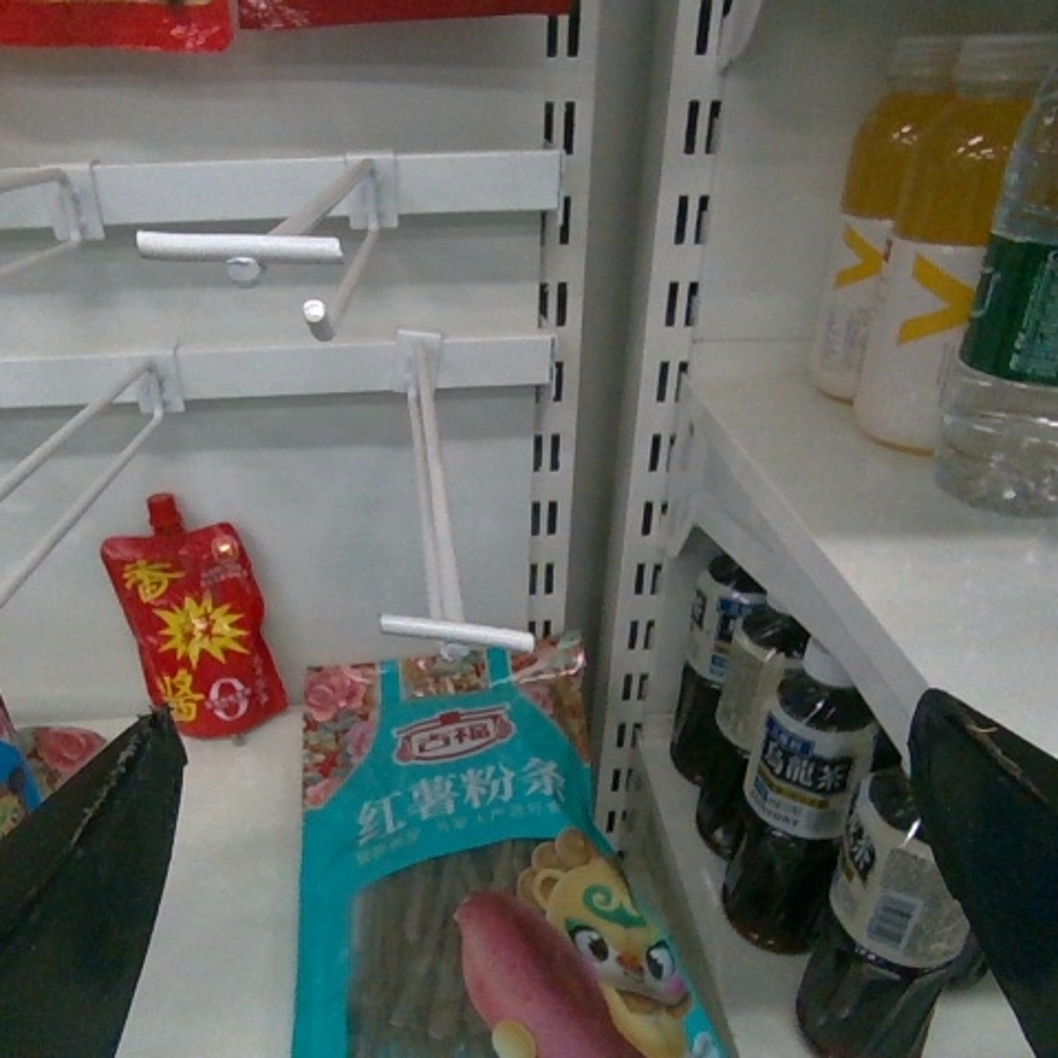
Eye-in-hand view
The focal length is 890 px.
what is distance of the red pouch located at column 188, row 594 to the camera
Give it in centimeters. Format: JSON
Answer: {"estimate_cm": 58.6}
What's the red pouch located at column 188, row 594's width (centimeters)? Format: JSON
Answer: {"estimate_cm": 8.7}
